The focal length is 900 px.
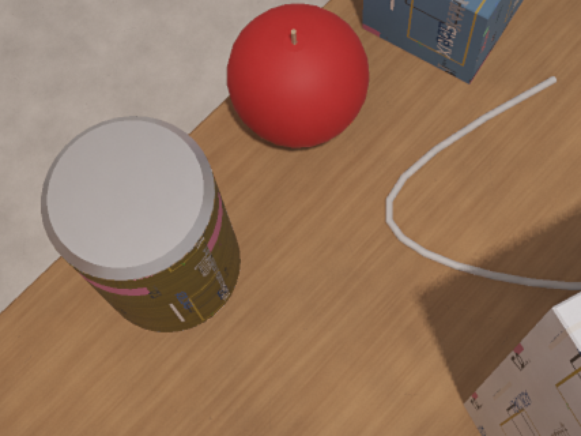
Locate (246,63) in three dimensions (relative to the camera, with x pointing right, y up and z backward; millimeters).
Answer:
(-22, 77, -449)

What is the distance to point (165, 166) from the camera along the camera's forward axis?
1.249 ft

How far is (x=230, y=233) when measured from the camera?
43.3 cm

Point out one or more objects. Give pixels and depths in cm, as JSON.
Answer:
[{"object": "can", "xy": [143, 222], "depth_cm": 37.3}]

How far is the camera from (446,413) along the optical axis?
0.448 m

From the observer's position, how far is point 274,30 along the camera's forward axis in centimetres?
44.8

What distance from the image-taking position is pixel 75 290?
48.0cm

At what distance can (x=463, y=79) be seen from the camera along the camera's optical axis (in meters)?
0.506

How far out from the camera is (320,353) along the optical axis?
462 mm

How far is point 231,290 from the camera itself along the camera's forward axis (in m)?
0.467

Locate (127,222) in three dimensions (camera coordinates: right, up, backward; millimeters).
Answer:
(-67, -2, -373)
